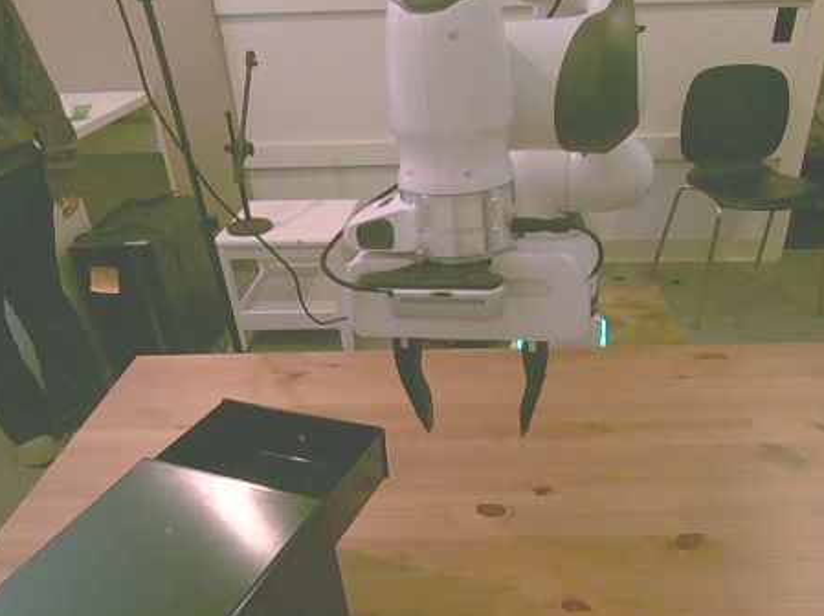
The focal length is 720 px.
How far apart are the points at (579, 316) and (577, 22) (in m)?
0.211
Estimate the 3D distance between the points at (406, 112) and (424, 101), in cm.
1.7
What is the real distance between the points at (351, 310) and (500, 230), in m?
0.144
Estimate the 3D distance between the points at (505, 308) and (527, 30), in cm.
20.4
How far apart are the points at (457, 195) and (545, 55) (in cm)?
12.4
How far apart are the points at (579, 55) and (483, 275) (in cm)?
16.8
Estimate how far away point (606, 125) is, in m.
0.525
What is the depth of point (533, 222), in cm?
53.5
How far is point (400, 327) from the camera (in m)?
0.587
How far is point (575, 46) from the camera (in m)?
0.511
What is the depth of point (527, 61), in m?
0.521
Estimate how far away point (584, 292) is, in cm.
53.9
